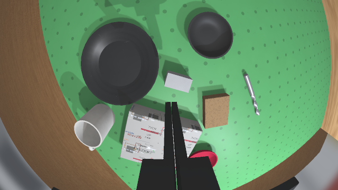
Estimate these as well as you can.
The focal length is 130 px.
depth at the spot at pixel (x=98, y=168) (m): 1.49
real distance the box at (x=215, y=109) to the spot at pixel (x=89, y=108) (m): 0.30
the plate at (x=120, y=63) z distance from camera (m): 0.25
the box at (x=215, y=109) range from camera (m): 0.27
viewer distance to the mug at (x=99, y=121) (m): 0.22
